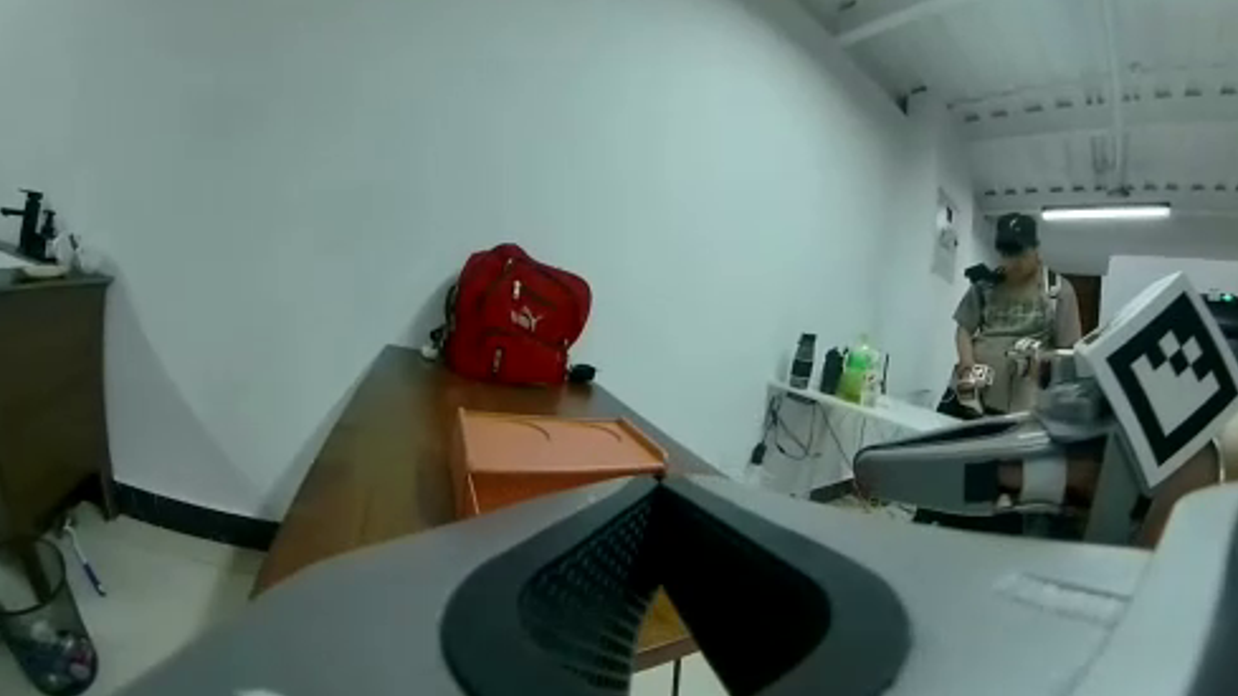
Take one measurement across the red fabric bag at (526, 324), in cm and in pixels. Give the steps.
Physical span ≈ 32.9 cm
Opposite edges: (452, 296), (573, 342)
Apparent span = √((573 − 452)² + (342 − 296)²) = 129 px
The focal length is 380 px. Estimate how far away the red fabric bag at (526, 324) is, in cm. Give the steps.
Depth = focal length × physical span / apparent span = 380 × 32.9 / 129 = 96.9 cm
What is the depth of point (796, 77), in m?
1.623
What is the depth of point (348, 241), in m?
0.851
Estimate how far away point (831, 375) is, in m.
1.519
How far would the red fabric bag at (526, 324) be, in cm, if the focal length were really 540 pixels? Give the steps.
Depth = focal length × physical span / apparent span = 540 × 32.9 / 129 = 137.7 cm
